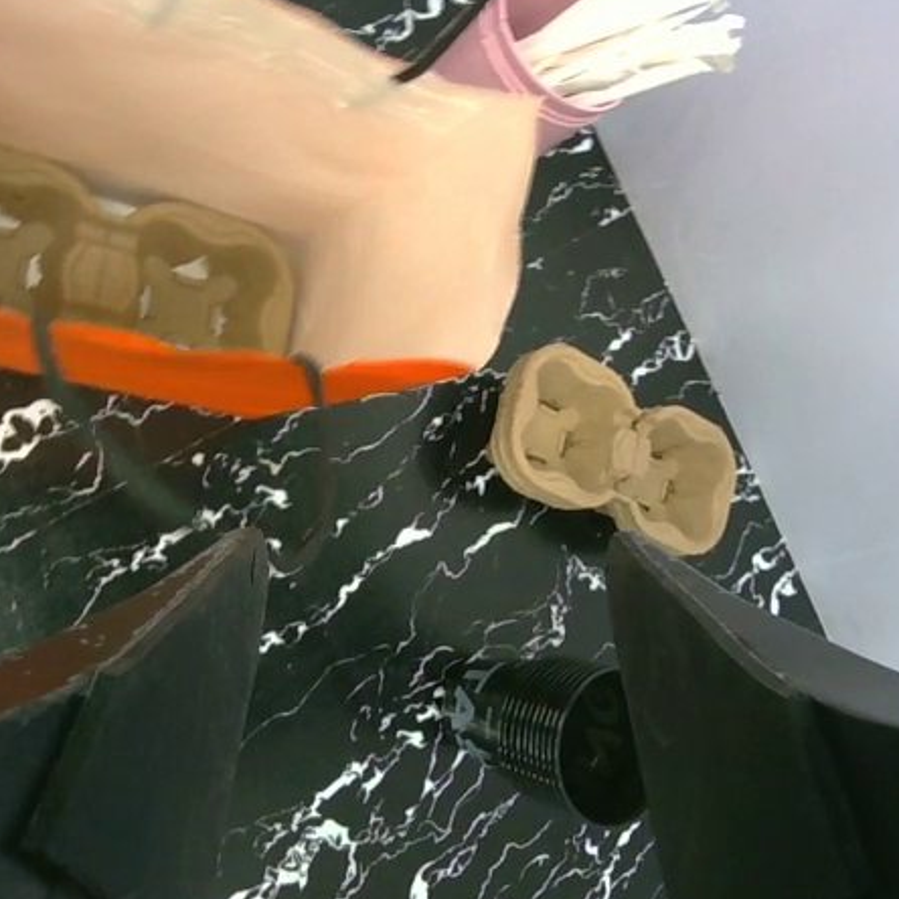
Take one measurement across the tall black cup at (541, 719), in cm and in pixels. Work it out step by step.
Actual size ≈ 7.5 cm
Edge pixels: (540, 661), (544, 796)
Size in the image = sqrt((544 - 540)^2 + (796 - 661)^2) = 135 px
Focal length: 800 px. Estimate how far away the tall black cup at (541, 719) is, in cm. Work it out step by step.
Depth = focal length * actual size / size in the image = 800 * 7.5 / 135 = 44.4 cm
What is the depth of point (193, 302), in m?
0.457
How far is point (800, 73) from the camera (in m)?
0.546
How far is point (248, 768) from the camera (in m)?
0.480
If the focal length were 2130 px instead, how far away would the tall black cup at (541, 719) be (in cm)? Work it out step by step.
Depth = focal length * actual size / size in the image = 2130 * 7.5 / 135 = 118.3 cm
